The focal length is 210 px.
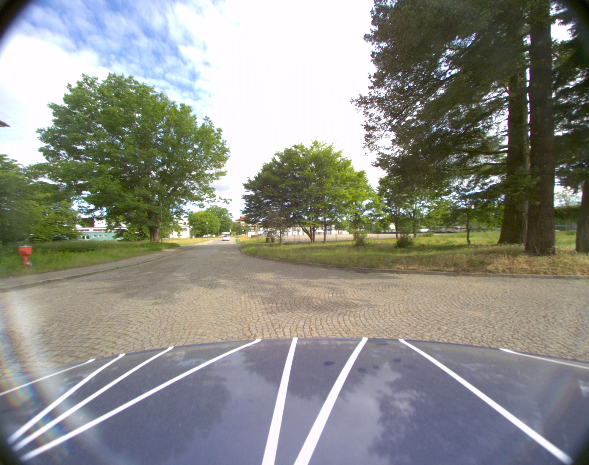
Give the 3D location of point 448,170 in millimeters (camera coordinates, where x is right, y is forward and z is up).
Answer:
(8533, 11528, 3583)

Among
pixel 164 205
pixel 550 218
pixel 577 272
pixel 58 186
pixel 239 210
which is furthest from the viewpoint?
pixel 239 210

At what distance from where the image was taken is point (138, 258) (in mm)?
15739

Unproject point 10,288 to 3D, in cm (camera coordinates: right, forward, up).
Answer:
(-1005, 728, -191)

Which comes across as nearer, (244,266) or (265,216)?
(244,266)

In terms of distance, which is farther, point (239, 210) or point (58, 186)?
point (239, 210)

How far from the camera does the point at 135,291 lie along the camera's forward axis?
635 centimetres

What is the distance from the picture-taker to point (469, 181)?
13.2 metres

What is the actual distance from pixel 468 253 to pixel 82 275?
18.4 metres

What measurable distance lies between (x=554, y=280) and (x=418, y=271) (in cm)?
388

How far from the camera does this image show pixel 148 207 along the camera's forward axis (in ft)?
62.6

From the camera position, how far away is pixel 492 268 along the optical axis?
771 centimetres

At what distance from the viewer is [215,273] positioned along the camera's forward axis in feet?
30.3

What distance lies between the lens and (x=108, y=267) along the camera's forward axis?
38.3 ft

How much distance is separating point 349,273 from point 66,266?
558 inches

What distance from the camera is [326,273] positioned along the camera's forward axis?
9155 mm

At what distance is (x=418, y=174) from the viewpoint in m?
9.54

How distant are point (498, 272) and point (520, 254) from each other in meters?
2.86

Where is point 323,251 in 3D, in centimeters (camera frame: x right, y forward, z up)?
(206, 1510, -125)

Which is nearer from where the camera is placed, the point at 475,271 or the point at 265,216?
the point at 475,271

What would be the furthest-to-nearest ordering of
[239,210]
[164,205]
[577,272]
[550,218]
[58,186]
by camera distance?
1. [239,210]
2. [164,205]
3. [58,186]
4. [550,218]
5. [577,272]

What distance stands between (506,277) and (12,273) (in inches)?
757

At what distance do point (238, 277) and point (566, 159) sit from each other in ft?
50.6
